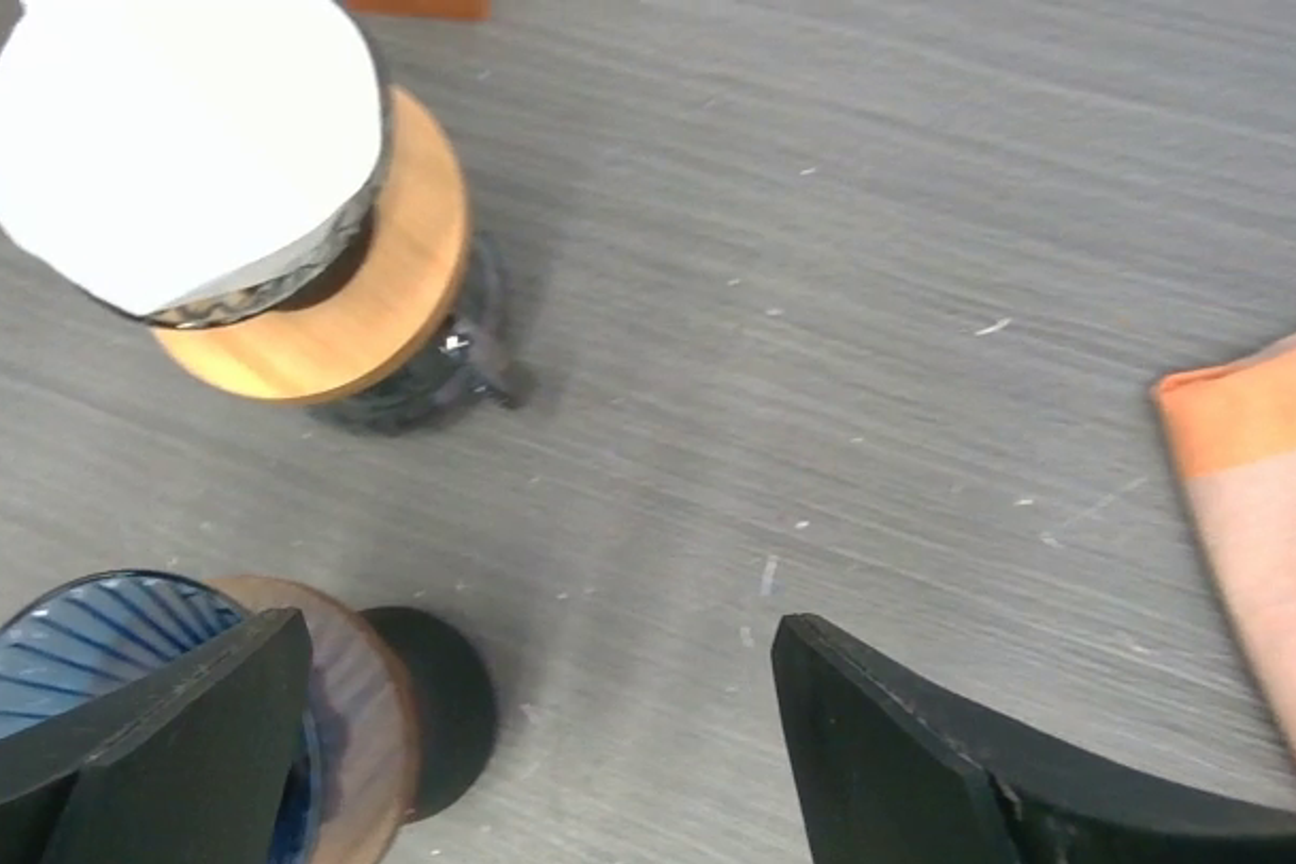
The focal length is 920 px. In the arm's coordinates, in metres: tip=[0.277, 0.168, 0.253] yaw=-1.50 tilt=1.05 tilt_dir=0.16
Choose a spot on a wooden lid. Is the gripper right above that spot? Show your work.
Wooden lid: pixel (303, 356)
Spot straight below the gripper: (636, 663)
Offset right in the picture: about -0.100 m
Offset up in the picture: about 0.099 m
Picture right, in the arm's axes = (cos(yaw), sin(yaw)) = (cos(-1.50), sin(-1.50)) = (0.071, -0.997)
Picture up, in the arm's axes = (-sin(yaw), cos(yaw)) = (0.997, 0.071)
Move = offset right * picture right + offset up * picture up = -0.100 * (0.071, -0.997) + 0.099 * (0.997, 0.071) = (0.092, 0.107) m
Goal = tip + move = (0.277, 0.168) + (0.092, 0.107) = (0.369, 0.275) m
Distance to move = sqrt(0.092^2 + 0.107^2) = 0.141 m
Lined up (within 0.02 m)? 0.141 >= 0.02, so no
